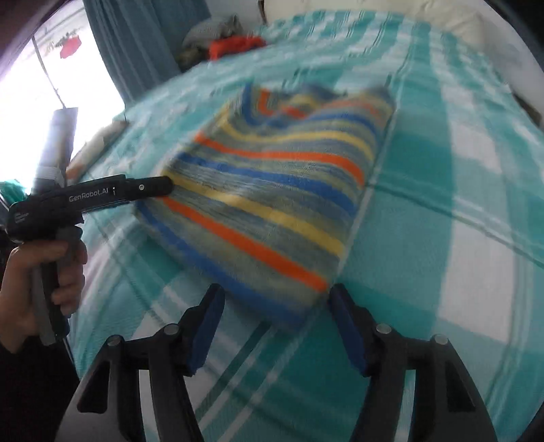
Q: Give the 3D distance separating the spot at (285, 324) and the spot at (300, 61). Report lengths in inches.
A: 22.9 in
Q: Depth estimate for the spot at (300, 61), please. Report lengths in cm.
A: 40.3 cm
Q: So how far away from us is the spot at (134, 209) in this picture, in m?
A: 0.170 m
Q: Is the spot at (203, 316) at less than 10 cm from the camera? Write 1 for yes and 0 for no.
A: 1
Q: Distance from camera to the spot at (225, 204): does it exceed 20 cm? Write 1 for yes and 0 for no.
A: 0
